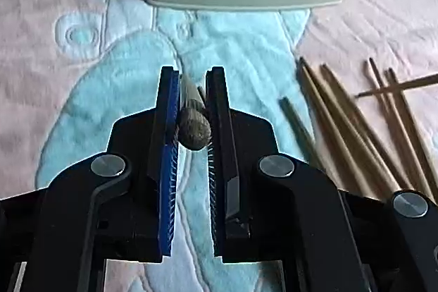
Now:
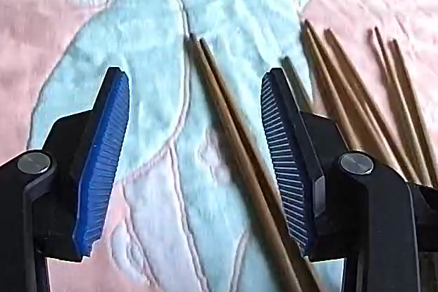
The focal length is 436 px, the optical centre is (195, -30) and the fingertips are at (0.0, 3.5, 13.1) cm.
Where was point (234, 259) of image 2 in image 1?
out of view
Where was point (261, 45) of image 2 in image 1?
[258, 87]
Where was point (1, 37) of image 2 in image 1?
out of view
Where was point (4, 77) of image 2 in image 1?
[3, 141]
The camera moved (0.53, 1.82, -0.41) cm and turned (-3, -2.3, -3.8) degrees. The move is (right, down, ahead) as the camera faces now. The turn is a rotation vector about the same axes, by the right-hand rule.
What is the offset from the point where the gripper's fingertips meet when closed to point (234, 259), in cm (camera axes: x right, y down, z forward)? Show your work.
Match in image 1: out of view, so can't triangulate
Depth by eye ~ 19.5 cm
Right of the camera ~ 2.1 cm
Down from the camera ~ 15.5 cm
From the fingertips = (right, down, depth) - fingertips = (2.1, 15.5, 19.5) - (0.0, 3.5, 13.1) = (2.1, 12.0, 6.4) cm
Between the fingers? no
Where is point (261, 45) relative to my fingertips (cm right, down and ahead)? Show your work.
Match in image 1: (258, 87)
Lens distortion: too large to triangulate
Depth by eye ~ 32.4 cm
Right of the camera ~ 5.0 cm
Down from the camera ~ 5.7 cm
From the fingertips = (right, down, depth) - fingertips = (5.0, 5.7, 32.4) - (0.0, 3.5, 13.1) = (5.0, 2.2, 19.3) cm
Between the fingers? no
